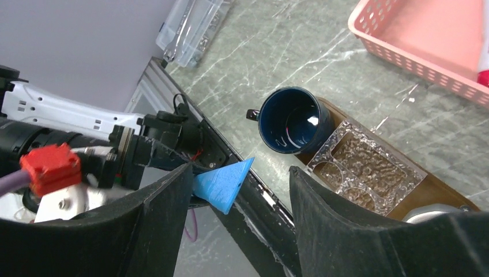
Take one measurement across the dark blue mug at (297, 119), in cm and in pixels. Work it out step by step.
Actual span ≈ 9.1 cm
Opposite edges: (265, 143), (320, 102)
Span in pixels = √((320 − 265)² + (143 − 102)²) = 69 px
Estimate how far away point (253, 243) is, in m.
0.462
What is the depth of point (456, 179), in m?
0.316
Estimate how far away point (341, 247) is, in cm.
6.1
